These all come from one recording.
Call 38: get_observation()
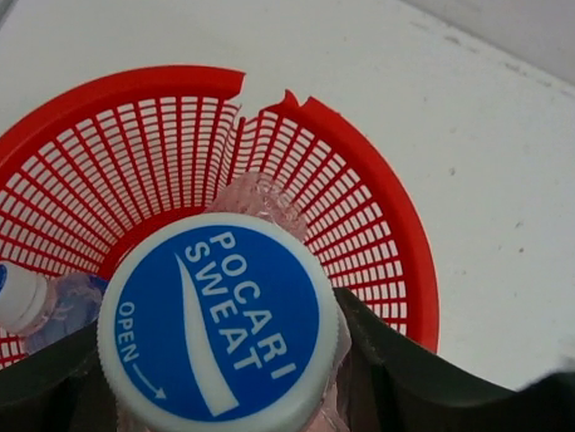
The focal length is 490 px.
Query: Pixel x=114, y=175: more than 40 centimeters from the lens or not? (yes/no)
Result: no
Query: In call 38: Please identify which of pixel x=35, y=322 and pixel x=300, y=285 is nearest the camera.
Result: pixel x=300, y=285
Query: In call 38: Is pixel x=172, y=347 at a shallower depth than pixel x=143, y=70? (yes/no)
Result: yes
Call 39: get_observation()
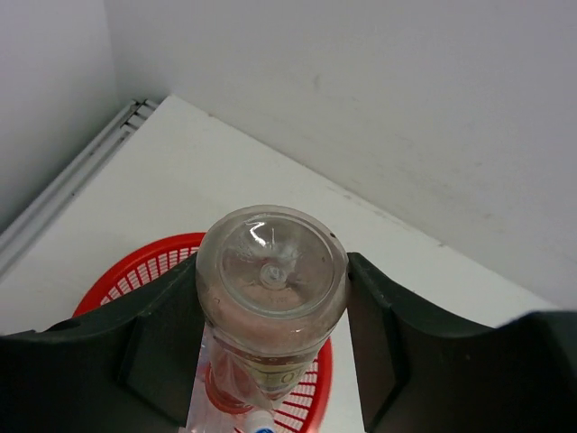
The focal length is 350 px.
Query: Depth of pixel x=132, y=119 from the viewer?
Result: about 68.5 centimeters
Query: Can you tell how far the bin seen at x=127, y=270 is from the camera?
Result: about 34.3 centimeters
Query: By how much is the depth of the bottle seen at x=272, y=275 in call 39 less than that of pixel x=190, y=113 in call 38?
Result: 15.6 centimeters
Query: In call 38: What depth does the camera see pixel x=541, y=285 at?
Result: about 50.6 centimeters
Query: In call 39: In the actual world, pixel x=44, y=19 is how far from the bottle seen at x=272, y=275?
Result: about 59.0 centimeters
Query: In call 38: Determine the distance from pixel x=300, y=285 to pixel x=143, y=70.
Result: about 20.6 centimeters
